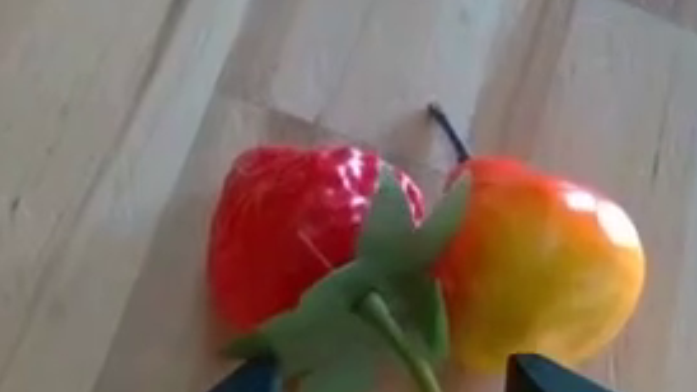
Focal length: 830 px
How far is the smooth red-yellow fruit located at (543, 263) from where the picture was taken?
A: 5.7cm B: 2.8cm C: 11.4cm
C
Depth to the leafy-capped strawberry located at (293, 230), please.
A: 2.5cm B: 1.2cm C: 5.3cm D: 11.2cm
D
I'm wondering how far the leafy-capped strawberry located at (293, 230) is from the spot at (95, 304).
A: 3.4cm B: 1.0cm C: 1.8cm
A
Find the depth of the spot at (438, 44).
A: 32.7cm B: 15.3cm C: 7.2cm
B
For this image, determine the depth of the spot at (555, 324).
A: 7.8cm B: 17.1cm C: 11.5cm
C
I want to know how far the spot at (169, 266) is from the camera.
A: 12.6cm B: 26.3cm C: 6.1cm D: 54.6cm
A
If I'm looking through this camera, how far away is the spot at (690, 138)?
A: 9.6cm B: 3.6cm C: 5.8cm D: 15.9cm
D
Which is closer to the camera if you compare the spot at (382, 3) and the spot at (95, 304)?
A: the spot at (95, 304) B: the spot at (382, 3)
A
